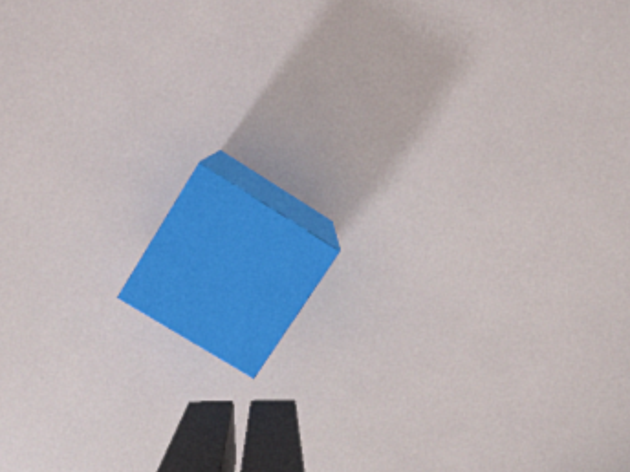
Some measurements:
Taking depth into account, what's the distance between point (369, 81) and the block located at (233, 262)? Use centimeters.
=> 7.0 centimeters
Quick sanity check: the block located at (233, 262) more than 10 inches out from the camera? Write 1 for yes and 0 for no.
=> 0
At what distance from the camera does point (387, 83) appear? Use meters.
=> 0.181 meters
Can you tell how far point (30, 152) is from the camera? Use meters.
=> 0.182 meters
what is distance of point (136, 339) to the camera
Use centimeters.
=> 19.5 centimeters
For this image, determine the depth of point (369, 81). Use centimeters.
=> 18.0 centimeters
